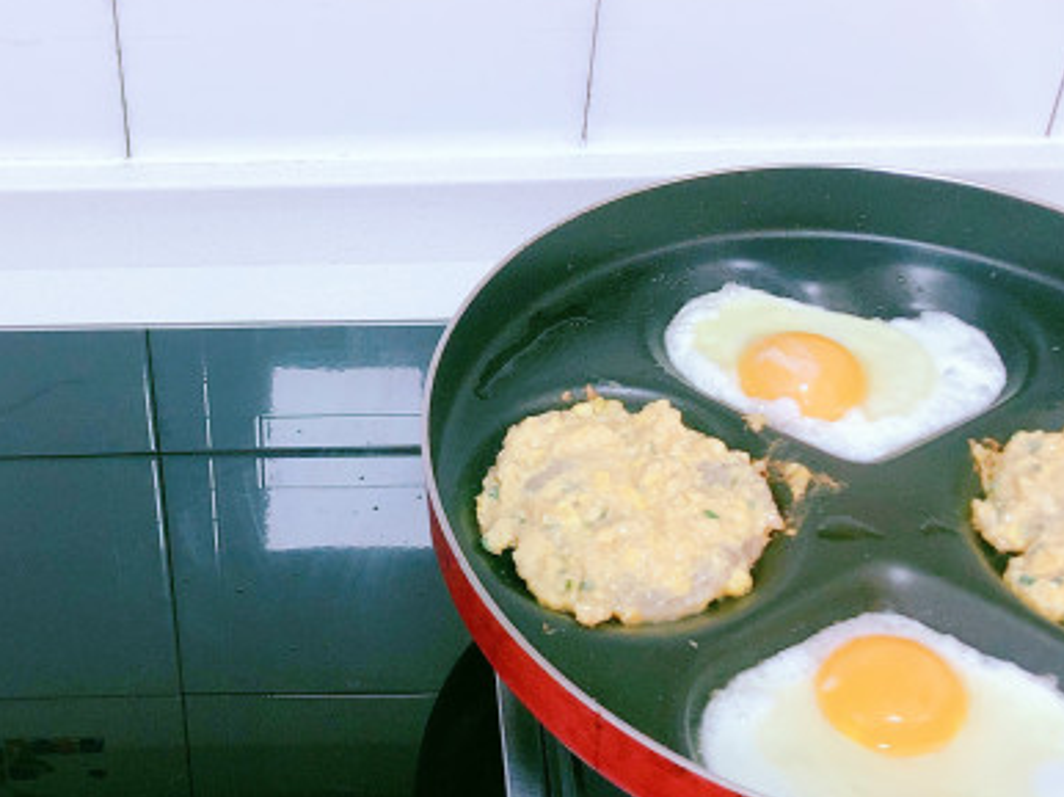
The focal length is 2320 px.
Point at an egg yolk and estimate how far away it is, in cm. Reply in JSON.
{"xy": [891, 696], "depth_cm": 57.8}
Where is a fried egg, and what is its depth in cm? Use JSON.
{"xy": [916, 740], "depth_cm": 57.4}
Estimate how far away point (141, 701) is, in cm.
64.4
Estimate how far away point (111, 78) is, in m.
0.741
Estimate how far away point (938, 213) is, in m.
0.709
